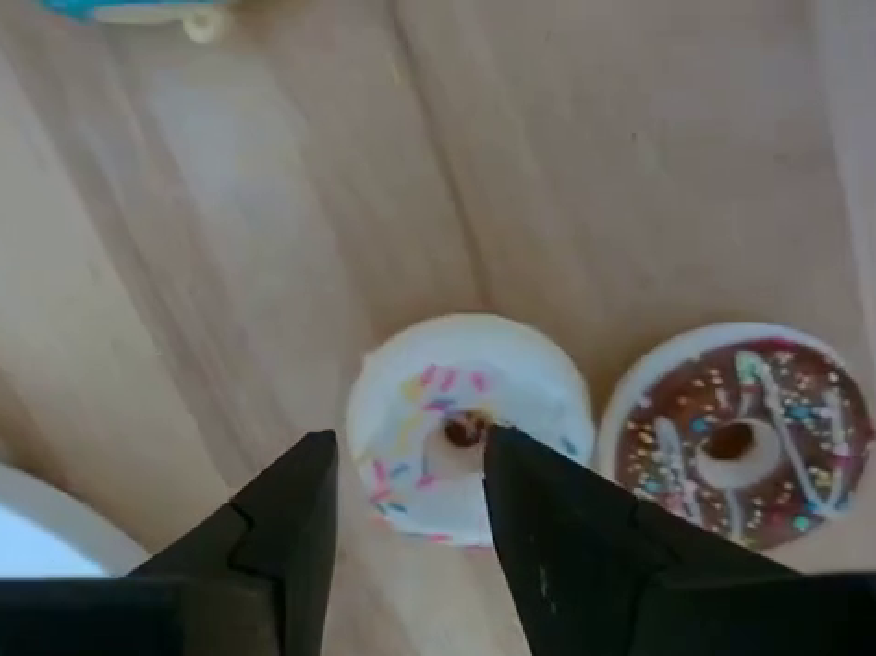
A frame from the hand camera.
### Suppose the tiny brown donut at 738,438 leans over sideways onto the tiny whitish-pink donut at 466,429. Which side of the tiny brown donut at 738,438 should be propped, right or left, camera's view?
left

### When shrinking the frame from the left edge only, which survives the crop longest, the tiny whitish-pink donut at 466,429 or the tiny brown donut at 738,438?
the tiny brown donut

